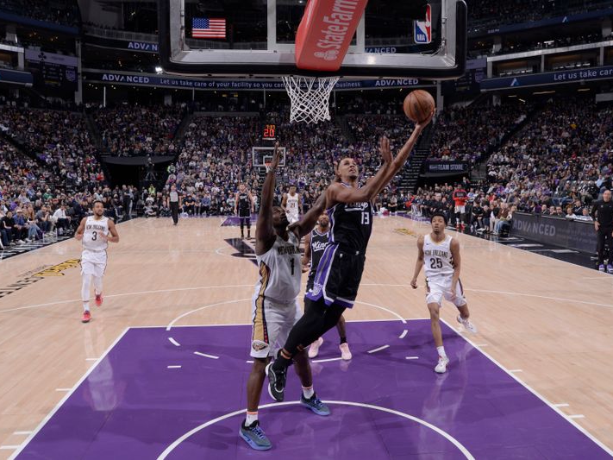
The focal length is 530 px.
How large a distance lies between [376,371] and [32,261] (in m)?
10.9

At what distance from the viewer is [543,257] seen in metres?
13.9

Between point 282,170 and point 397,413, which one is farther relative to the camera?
point 282,170

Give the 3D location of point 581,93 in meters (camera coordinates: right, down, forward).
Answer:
(18.64, -9.23, 36.17)

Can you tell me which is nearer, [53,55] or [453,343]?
[453,343]

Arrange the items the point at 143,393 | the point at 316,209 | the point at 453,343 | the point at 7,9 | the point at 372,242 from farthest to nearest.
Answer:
the point at 7,9 > the point at 372,242 > the point at 453,343 > the point at 143,393 > the point at 316,209

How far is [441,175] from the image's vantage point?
32.4 meters

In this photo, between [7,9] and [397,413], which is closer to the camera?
[397,413]

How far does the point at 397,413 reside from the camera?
15.0ft

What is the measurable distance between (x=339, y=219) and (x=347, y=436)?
1.68 m

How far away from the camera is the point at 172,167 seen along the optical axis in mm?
31710

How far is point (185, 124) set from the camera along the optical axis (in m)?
38.0

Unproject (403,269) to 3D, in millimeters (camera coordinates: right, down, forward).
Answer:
(2248, 915, 12319)

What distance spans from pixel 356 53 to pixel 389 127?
1235 inches

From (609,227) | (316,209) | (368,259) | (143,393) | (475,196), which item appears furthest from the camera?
(475,196)

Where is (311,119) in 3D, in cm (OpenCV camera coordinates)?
(11, -234, 1134)

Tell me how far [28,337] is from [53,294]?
275cm

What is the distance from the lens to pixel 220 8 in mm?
7923

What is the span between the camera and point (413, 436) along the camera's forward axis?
13.6 ft

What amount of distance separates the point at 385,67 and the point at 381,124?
31.7 meters

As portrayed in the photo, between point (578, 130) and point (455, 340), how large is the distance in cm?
2736

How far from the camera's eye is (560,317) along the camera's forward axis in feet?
26.0

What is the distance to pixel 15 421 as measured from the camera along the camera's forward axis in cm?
447
